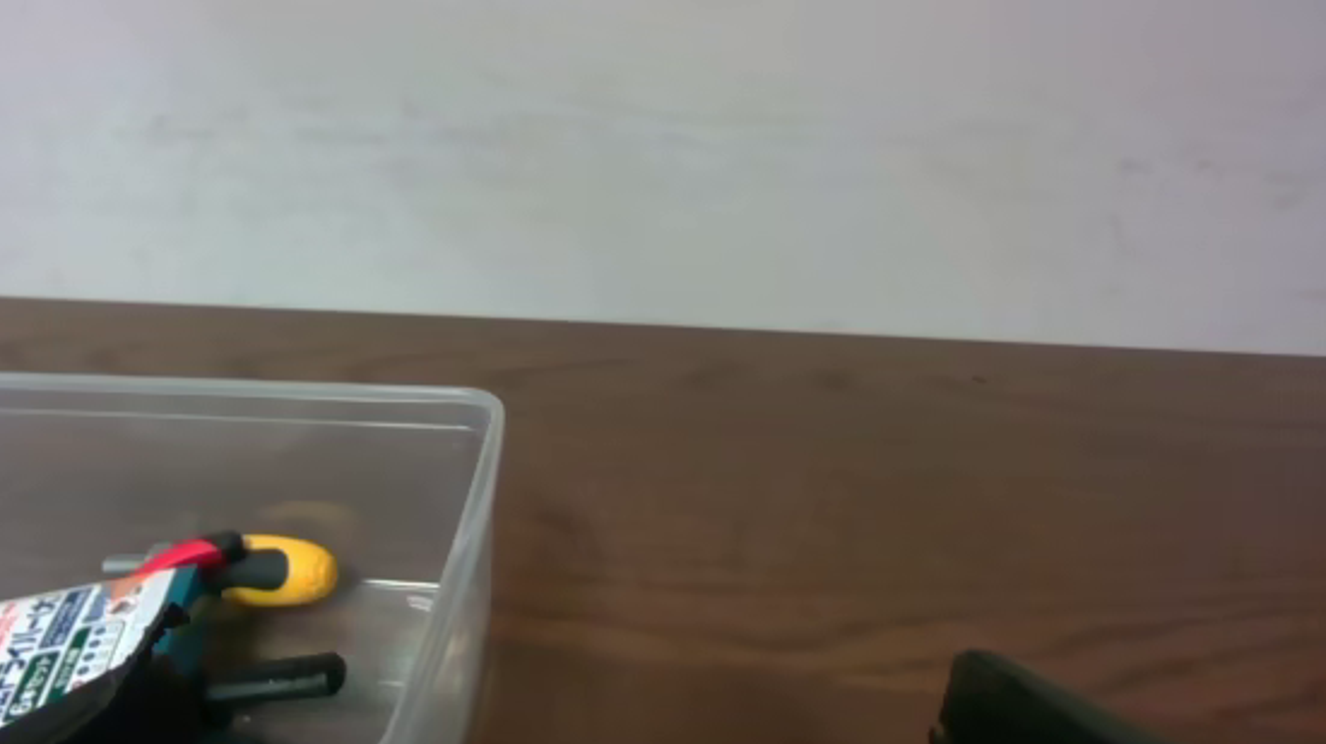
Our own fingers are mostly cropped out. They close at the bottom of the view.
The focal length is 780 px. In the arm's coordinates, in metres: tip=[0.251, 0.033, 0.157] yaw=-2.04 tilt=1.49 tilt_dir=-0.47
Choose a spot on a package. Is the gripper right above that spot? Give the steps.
Package: pixel (6, 663)
Going straight down, the gripper lands: below the image
Error right in the image ≈ -0.194 m
Error up in the image ≈ 0.125 m
Image right, in the arm's axes = (cos(yaw), sin(yaw)) = (cos(-2.04), sin(-2.04)) = (-0.452, -0.892)
Image up, in the arm's axes = (-sin(yaw), cos(yaw)) = (0.892, -0.452)
Move = error right · image right + error up · image up = -0.194 · (-0.452, -0.892) + 0.125 · (0.892, -0.452) = (0.199, 0.117) m
Goal = tip + move = (0.251, 0.033) + (0.199, 0.117) = (0.450, 0.150) m
Distance to move = √(0.199² + 0.117²) = 0.231 m
Lined up (within 0.02 m)? 0.231 ≥ 0.02, so no
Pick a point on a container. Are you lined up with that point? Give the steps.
Container: pixel (460, 554)
Going straight down, the gripper lands: below the image
Error right in the image ≈ -0.035 m
Error up in the image ≈ 0.124 m
Image right, in the arm's axes = (cos(yaw), sin(yaw)) = (cos(-2.04), sin(-2.04)) = (-0.452, -0.892)
Image up, in the arm's axes = (-sin(yaw), cos(yaw)) = (0.892, -0.452)
Move = error right · image right + error up · image up = -0.035 · (-0.452, -0.892) + 0.124 · (0.892, -0.452) = (0.126, -0.025) m
Goal = tip + move = (0.251, 0.033) + (0.126, -0.025) = (0.377, 0.008) m
Distance to move = √(0.126² + (-0.025)²) = 0.128 m
Lined up (within 0.02 m)? 0.128 ≥ 0.02, so no
